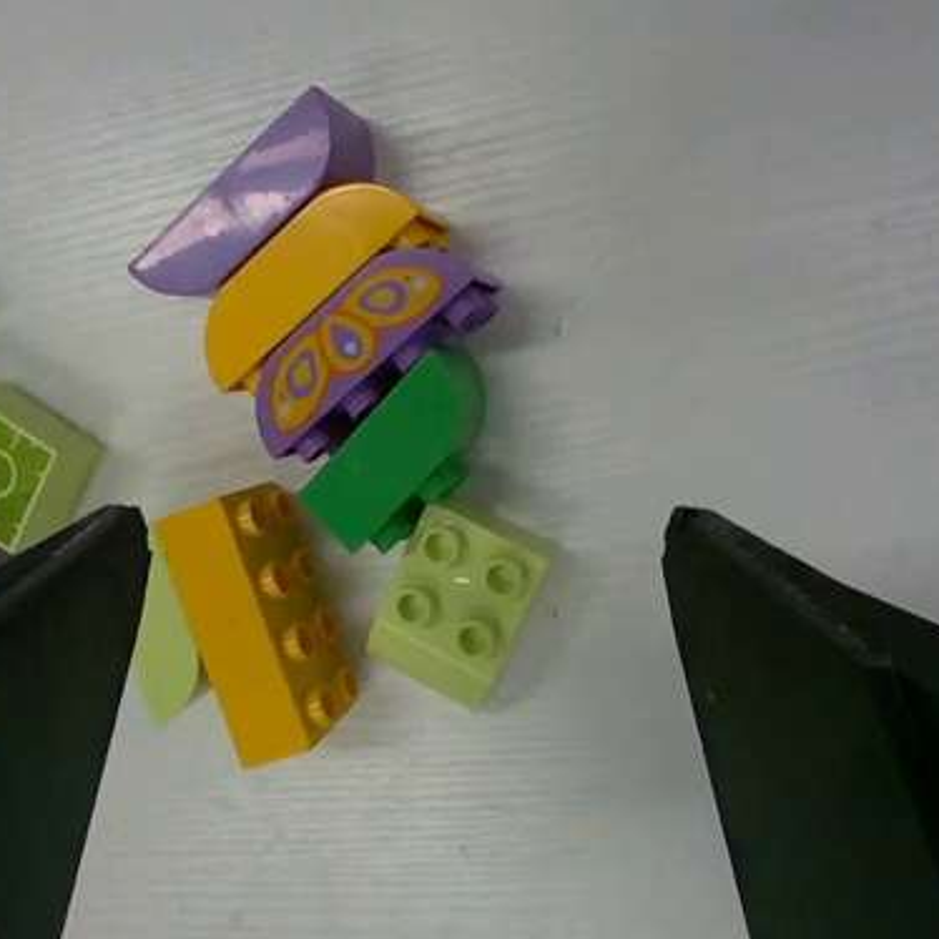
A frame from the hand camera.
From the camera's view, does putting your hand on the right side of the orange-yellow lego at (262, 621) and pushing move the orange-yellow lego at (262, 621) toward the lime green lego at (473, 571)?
no

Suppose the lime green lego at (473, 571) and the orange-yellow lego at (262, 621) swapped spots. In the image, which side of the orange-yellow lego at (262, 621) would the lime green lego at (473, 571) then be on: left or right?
left

